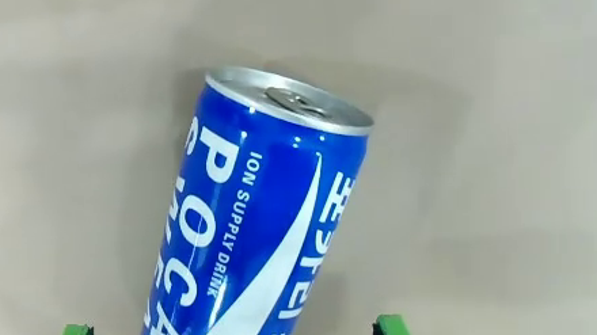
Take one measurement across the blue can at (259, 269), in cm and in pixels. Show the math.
Real span ≈ 4.7 cm
Opposite edges: (165, 238), (310, 287)
Apparent span = √((310 - 165)² + (287 - 238)²) = 153 px
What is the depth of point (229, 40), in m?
0.161
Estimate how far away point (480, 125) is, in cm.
16.2
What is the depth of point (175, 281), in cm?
14.7
